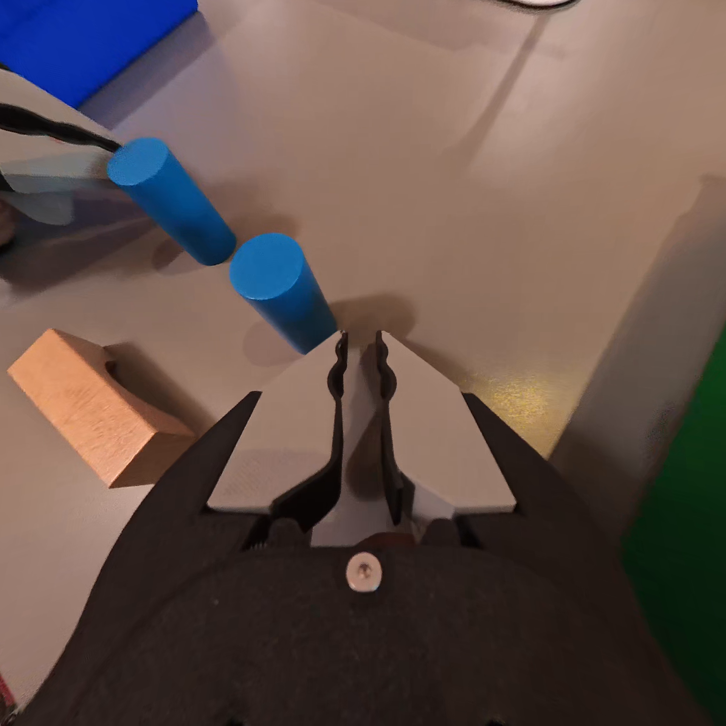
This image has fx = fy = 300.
Prompt: How far off is point (13, 313) from point (433, 162) in inches? A rough figure will do.
Response: 12 in.

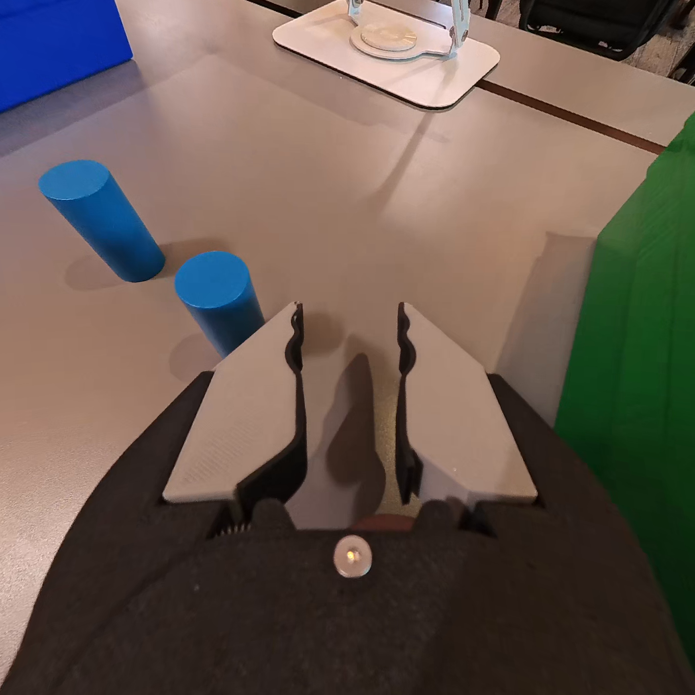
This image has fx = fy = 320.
Prompt: How far off is point (611, 186) from point (362, 375) in inches? A rough figure will do.
Response: 11 in.

